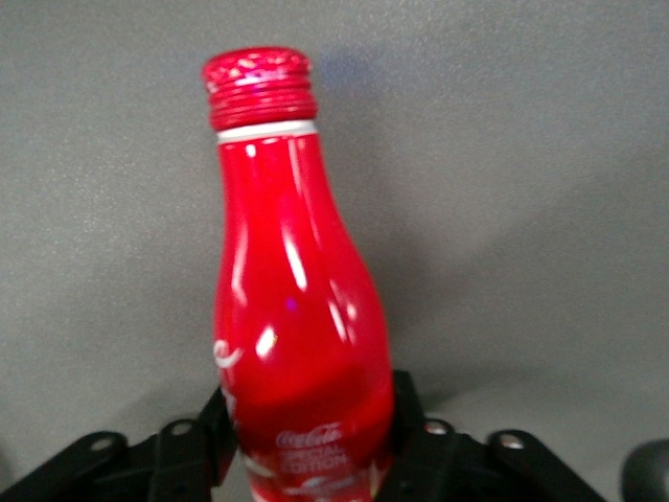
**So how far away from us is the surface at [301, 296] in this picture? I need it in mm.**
approx. 104 millimeters

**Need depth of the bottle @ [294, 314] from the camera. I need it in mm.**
approx. 105 millimeters

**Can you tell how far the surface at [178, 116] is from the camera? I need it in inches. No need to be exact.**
approx. 5 inches

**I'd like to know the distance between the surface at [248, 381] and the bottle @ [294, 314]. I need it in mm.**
approx. 23 millimeters

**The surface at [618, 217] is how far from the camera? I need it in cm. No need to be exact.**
approx. 14 centimeters

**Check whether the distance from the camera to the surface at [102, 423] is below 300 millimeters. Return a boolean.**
true

